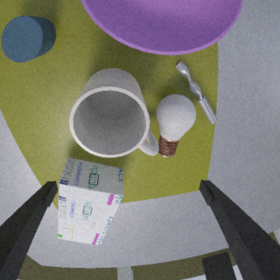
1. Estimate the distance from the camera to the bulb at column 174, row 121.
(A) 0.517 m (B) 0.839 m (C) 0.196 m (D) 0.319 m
C
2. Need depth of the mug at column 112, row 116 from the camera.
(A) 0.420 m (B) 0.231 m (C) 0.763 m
B
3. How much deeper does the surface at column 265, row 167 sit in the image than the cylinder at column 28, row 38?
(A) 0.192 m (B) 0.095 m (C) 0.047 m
A
